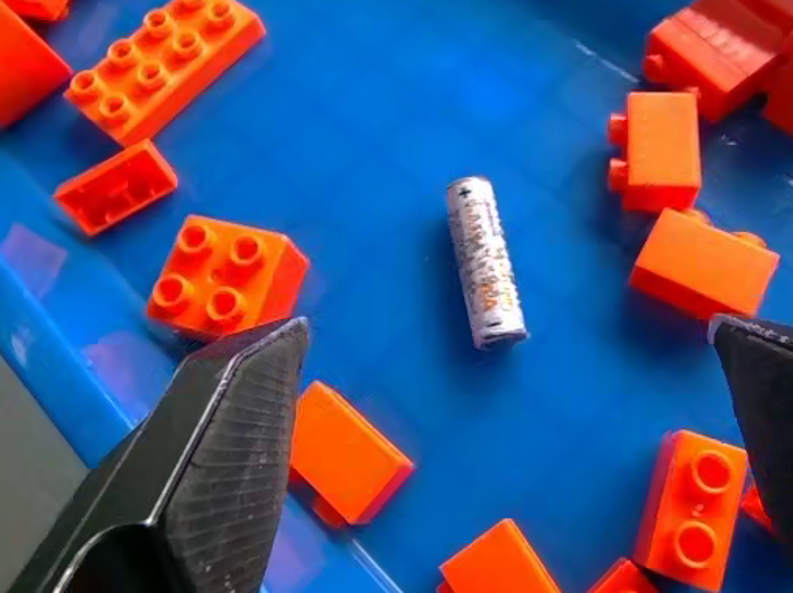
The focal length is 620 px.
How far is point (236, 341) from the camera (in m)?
0.09
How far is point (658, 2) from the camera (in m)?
0.18
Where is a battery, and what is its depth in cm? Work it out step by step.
Pixel: (491, 298)
Edges: (459, 267), (509, 255)
Apparent size = √((509 − 459)² + (267 − 255)²) = 51 px
Actual size ≈ 1.3 cm
Depth = focal length × actual size / apparent size = 620 × 1.3 / 51 = 15.8 cm
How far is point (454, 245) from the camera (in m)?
0.17
